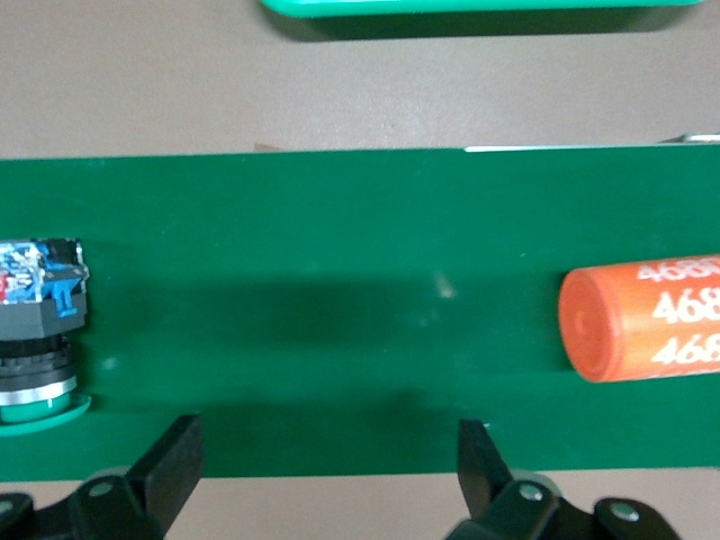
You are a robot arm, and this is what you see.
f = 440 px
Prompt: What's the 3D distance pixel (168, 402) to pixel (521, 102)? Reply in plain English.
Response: Measured point to point, pixel (168, 402) and pixel (521, 102) are 9.6 in apart.

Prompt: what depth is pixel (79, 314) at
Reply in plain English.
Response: Pixel (79, 314) sits 7.3 in from the camera.

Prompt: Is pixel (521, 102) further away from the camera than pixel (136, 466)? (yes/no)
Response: yes

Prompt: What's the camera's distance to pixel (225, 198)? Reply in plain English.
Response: Seen from the camera, pixel (225, 198) lies at a depth of 7.3 in.

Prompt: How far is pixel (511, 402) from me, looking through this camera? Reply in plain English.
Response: Looking through the camera, pixel (511, 402) is about 7.8 in away.

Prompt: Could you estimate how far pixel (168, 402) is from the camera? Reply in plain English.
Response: Relative to the camera, pixel (168, 402) sits at a depth of 7.8 in.

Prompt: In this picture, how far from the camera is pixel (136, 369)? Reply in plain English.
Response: In camera coordinates, pixel (136, 369) has a depth of 7.7 in.

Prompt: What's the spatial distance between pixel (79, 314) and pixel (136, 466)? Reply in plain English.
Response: The segment joining pixel (79, 314) and pixel (136, 466) has a length of 3.8 in.

